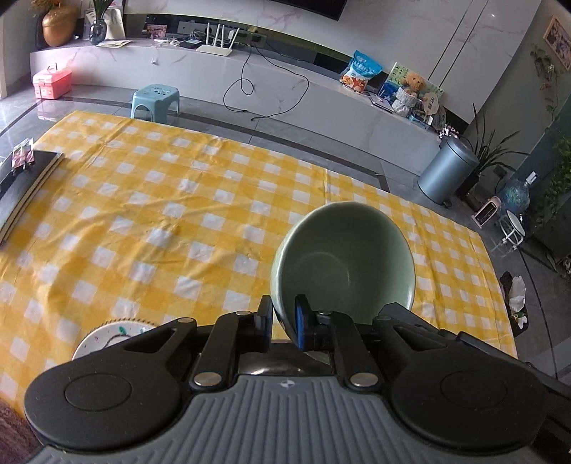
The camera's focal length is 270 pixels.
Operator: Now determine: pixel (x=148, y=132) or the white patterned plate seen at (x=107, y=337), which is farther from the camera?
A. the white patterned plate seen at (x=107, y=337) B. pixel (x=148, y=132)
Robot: B
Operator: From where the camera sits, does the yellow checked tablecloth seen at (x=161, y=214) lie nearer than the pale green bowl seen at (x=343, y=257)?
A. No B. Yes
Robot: A
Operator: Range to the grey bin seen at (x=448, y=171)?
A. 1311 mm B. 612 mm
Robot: A
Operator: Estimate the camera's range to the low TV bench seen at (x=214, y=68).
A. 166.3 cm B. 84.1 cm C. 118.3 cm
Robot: C
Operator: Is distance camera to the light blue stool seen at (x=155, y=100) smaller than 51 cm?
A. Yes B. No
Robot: B
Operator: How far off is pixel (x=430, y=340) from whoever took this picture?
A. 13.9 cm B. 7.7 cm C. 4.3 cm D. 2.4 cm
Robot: B
